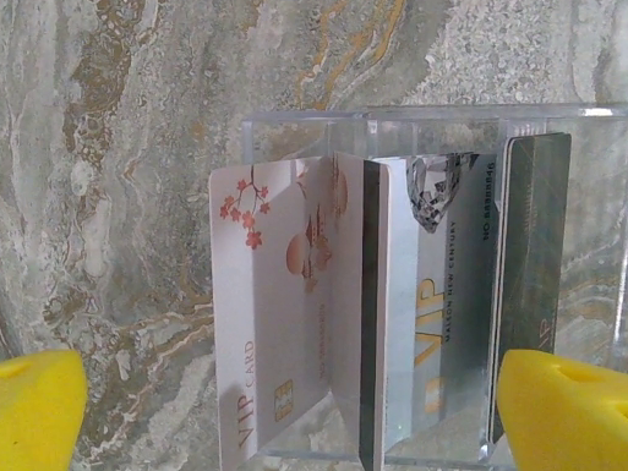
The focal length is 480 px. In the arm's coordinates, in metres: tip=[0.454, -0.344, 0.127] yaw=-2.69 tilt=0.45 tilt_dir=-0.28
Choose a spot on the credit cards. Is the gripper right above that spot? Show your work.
Credit cards: pixel (290, 306)
Going straight down, the gripper lands at: (346, 296)
Error right in the image: about -0.018 m
Error up in the image: about -0.007 m
Image right, in the arm's axes = (cos(yaw), sin(yaw)) = (cos(-2.69), sin(-2.69)) = (-0.900, -0.436)
Image up, in the arm's axes = (-sin(yaw), cos(yaw)) = (0.436, -0.900)
Move = error right * image right + error up * image up = -0.018 * (-0.900, -0.436) + (-0.007) * (0.436, -0.900) = (0.013, 0.014) m
Target = tip + move = (0.454, -0.344) + (0.013, 0.014) = (0.467, -0.330) m
Length of the move = sqrt(0.013^2 + 0.014^2) = 0.019 m
Lined up (within 0.02 m)? 0.019 < 0.02, so yes
